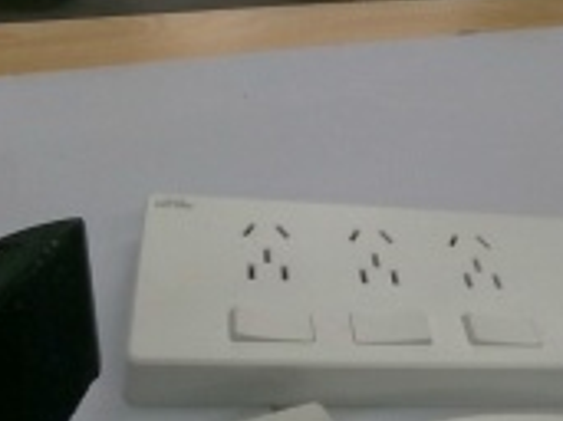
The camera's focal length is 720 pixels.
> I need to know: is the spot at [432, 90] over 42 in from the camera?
No
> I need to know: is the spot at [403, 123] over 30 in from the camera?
No
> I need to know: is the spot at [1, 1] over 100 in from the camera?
No
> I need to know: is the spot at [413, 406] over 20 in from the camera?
No
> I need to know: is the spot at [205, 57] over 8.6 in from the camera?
Yes
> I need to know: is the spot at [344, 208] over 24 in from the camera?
No
